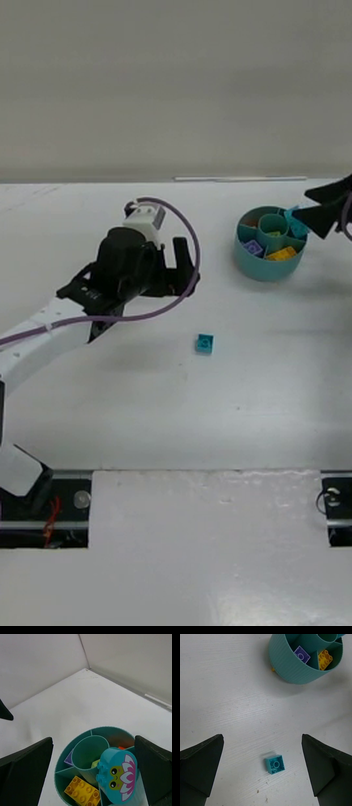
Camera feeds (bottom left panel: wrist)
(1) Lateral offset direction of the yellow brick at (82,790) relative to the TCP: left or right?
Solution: Left
